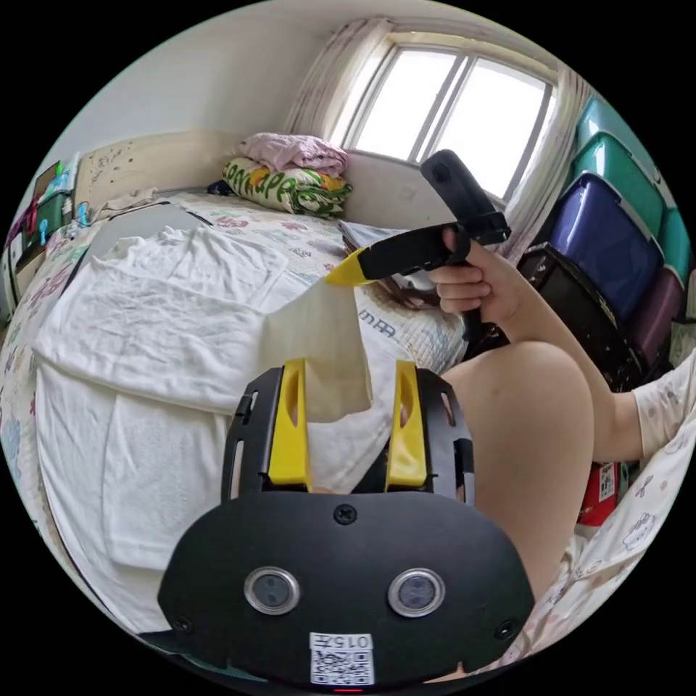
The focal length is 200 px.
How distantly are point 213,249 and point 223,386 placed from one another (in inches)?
18.89

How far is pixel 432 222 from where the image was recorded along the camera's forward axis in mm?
1286

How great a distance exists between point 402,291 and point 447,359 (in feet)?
0.820

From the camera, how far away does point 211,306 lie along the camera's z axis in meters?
0.284

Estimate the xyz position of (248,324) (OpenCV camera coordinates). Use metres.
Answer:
(-0.156, -0.047, 0.280)

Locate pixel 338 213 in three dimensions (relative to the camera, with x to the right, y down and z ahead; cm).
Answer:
(-13.3, -129.5, 159.5)

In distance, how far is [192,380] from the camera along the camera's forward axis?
194 millimetres

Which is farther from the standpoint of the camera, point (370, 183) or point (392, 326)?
point (370, 183)

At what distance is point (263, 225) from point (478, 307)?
3.438 feet

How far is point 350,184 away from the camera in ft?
4.874

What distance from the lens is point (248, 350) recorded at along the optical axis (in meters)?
0.250

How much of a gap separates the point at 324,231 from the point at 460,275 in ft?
3.686

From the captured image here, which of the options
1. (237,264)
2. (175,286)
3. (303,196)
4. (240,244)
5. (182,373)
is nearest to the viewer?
(182,373)

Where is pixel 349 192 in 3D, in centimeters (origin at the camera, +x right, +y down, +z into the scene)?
(-3.4, -149.0, 151.4)

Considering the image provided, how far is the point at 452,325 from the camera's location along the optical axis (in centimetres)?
67.3

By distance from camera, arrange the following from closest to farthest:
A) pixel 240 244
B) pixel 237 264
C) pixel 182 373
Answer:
1. pixel 182 373
2. pixel 237 264
3. pixel 240 244

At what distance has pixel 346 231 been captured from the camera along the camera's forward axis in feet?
2.468

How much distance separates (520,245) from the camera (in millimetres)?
829

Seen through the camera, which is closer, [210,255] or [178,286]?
[178,286]

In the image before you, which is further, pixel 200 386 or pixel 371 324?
pixel 371 324

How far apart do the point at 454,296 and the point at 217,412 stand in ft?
0.933

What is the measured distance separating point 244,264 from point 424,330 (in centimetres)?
49.9

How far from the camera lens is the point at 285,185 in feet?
3.585
